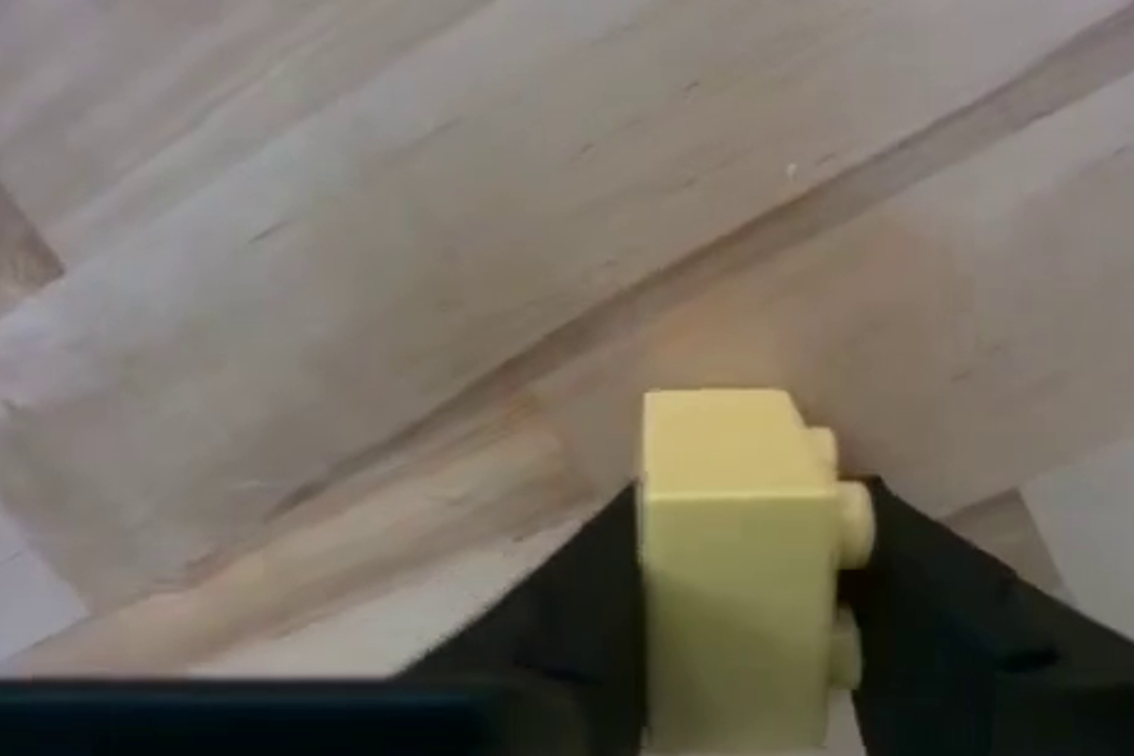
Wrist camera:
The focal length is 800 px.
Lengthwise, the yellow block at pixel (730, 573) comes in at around 4.3 cm.
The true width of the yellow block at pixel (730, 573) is 2.1 cm.
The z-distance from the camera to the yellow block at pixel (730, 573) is 8.2 cm.
